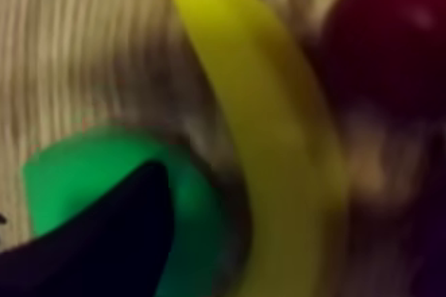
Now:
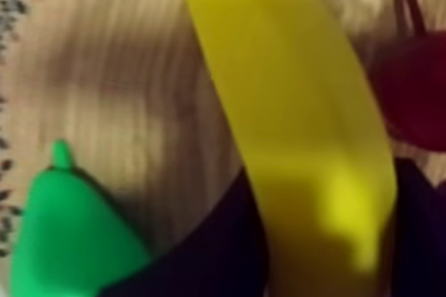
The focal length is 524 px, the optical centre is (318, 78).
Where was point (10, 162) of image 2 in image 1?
out of view
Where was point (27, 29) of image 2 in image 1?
out of view
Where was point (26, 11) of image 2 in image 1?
out of view
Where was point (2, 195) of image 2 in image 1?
out of view
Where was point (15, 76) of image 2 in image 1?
out of view
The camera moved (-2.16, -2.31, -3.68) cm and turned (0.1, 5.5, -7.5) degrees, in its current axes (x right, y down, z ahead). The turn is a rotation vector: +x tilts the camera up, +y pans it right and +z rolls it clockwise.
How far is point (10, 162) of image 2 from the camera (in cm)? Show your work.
In image 1: out of view, so can't triangulate
Depth by eye ~ 22.1 cm
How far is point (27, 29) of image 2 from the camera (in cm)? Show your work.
In image 1: out of view, so can't triangulate
Depth by eye ~ 21.6 cm
